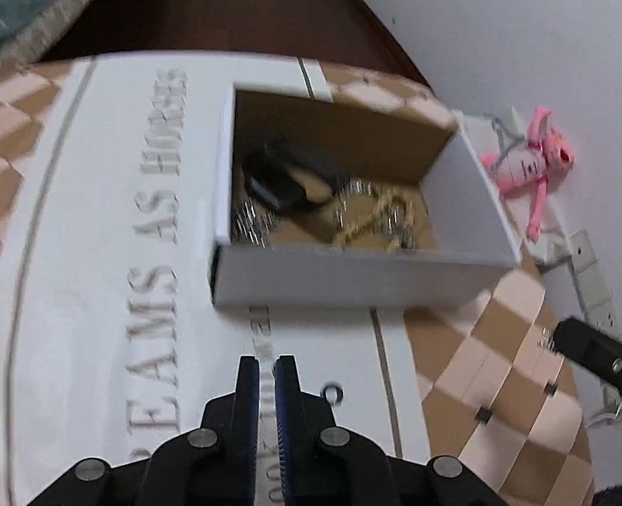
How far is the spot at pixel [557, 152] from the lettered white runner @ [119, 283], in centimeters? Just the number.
84.8
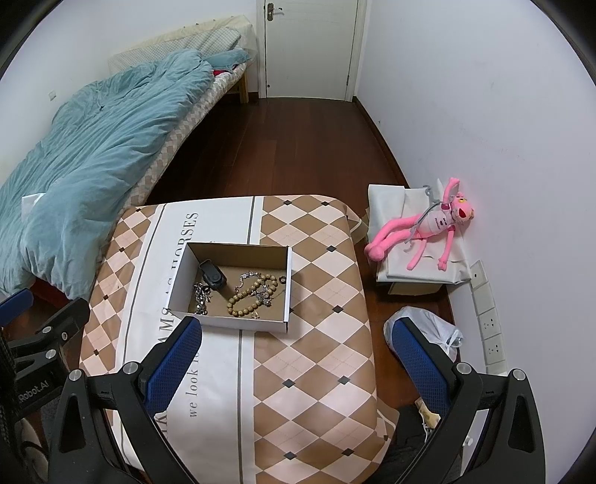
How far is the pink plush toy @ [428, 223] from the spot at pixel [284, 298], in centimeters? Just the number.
62.5
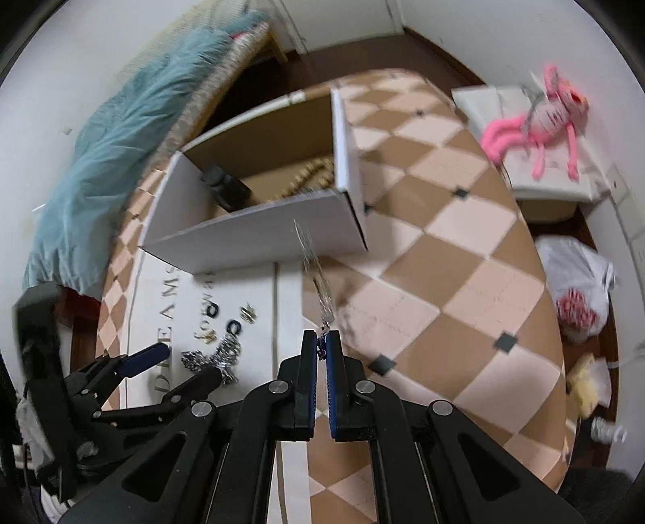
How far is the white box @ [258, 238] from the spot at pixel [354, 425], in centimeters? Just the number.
13.2
